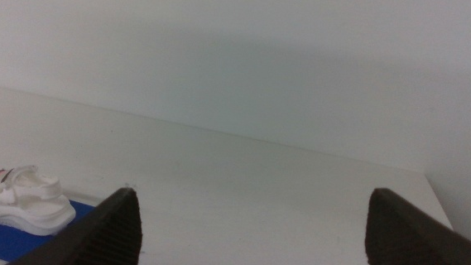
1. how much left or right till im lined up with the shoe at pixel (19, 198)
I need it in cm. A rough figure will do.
23 centimetres left
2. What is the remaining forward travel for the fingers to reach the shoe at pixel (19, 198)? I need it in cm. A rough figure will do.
Approximately 23 centimetres
